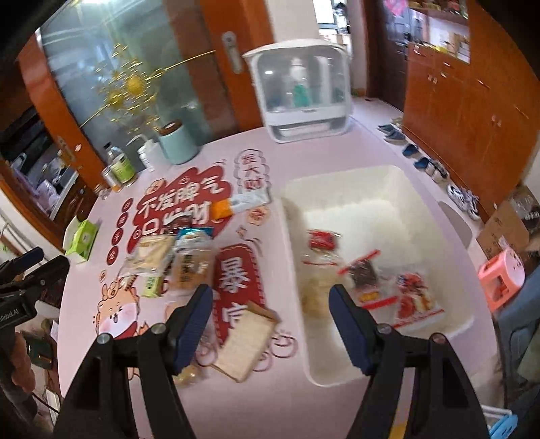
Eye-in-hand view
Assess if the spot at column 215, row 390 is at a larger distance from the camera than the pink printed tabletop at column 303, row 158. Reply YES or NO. NO
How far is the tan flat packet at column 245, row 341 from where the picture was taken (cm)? 27.9 cm
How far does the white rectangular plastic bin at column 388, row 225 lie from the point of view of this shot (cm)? 35.4 cm
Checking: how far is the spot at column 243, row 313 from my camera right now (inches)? 12.2 in
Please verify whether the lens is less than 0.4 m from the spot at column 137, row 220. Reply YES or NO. NO
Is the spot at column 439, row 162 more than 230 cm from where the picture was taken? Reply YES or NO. NO
